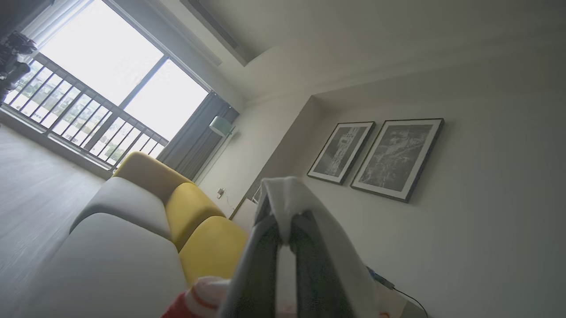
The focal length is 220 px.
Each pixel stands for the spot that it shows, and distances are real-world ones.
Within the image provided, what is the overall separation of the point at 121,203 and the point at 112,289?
1.011m

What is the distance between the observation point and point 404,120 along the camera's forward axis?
157.3cm

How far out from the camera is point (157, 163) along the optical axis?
8.356 feet

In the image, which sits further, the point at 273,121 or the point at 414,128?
the point at 273,121

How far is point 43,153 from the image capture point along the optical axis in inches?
96.76

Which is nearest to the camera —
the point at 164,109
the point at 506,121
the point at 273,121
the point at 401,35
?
the point at 506,121

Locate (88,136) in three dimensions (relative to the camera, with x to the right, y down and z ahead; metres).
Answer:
(-2.796, -0.466, 2.993)

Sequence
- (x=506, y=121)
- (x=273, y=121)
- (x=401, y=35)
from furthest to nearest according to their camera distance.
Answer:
(x=273, y=121) > (x=401, y=35) > (x=506, y=121)

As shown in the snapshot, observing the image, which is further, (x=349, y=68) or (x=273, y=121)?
(x=273, y=121)

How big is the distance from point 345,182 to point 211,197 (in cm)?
163.1

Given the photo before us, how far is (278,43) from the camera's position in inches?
89.26

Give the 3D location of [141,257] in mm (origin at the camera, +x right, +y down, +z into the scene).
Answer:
(-690, 429, 1029)

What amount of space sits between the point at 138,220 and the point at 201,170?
2.053 meters

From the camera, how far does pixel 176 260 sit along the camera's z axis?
122.6 cm

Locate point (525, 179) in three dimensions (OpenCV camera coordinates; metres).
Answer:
(1.101, 0.045, 0.933)

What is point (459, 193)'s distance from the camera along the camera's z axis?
108.7cm

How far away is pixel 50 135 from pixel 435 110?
14.294ft

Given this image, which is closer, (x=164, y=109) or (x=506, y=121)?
(x=506, y=121)

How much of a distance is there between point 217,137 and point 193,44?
1.465 meters

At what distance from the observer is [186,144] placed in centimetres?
352.3

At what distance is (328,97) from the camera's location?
7.178 feet

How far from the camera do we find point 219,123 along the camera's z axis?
314.4 cm

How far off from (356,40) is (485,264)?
1630 millimetres
